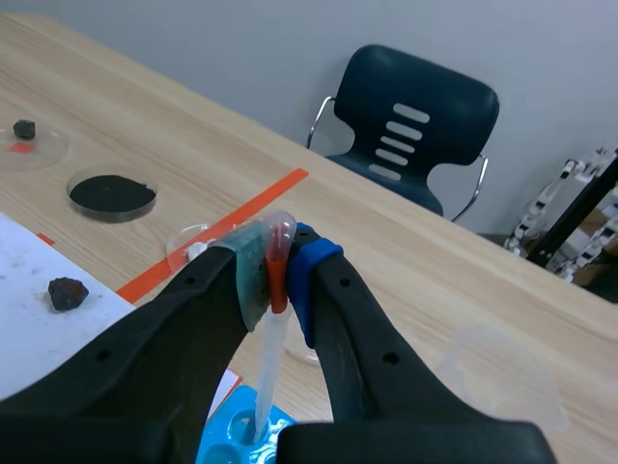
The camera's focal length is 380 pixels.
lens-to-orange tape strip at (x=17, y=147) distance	17.0 inches
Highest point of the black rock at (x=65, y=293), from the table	0.7 inches
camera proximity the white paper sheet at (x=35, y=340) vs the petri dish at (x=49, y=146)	The white paper sheet
